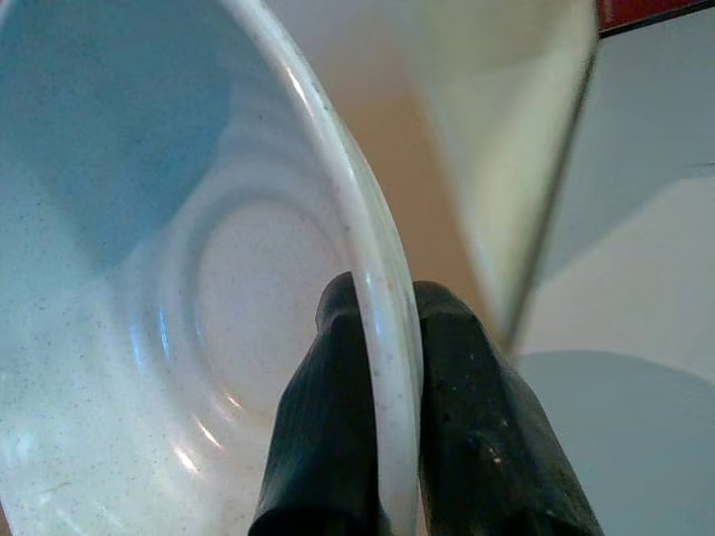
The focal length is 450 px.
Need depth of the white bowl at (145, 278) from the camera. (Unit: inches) 5.8 in
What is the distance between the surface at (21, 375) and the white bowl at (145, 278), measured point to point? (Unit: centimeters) 5.4 cm
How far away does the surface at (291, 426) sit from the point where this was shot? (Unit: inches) 2.4 in
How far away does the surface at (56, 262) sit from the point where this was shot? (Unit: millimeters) 147 mm
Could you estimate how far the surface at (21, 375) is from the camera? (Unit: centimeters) 15.0 cm
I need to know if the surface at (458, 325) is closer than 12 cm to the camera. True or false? True
